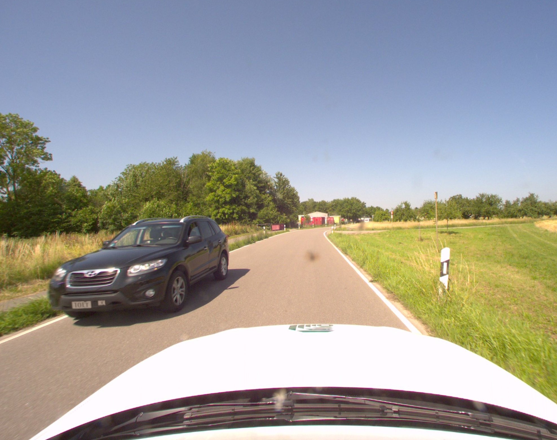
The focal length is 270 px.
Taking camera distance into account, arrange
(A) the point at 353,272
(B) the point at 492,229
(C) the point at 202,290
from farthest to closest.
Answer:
1. (B) the point at 492,229
2. (A) the point at 353,272
3. (C) the point at 202,290

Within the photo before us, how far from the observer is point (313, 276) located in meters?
7.54

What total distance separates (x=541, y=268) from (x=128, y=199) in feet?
155

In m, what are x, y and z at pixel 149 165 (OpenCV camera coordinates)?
(-25.64, -10.83, 58.20)

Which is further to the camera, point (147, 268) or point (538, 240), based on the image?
point (538, 240)

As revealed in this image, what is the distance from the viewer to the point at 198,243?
6.45 metres

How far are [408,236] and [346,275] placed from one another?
25.0m

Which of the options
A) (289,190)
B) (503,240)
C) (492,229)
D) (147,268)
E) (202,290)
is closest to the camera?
(147,268)

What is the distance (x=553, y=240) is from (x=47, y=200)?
55453mm

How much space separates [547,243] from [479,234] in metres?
15.6

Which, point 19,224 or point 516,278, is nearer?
point 516,278

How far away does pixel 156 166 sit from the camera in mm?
59217

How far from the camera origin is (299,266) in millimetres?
9377

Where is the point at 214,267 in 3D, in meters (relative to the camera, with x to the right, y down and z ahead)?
(-1.57, 1.18, 7.06)

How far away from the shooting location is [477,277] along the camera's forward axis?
8.70m

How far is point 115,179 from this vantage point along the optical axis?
58.7 metres

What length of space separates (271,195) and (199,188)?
566 inches

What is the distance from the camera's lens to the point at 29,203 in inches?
1478

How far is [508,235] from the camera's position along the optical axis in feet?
87.7

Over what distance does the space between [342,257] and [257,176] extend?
50493 millimetres

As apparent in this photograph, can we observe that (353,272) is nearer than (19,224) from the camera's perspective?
Yes

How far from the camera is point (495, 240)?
2350 centimetres

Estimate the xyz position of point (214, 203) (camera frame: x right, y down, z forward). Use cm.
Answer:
(-1007, -259, 4544)
